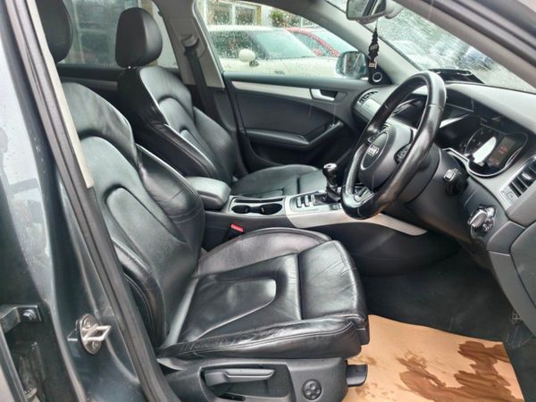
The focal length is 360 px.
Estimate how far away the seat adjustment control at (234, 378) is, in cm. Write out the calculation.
Opposite edges: (203, 379), (274, 370)
True size ≈ 16.2 cm
Size in pixels = sqrt((274 - 203)^2 + (379 - 370)^2) = 72 px
Distance = focal length * true size / size in pixels = 360 * 16.2 / 72 = 81.0 cm
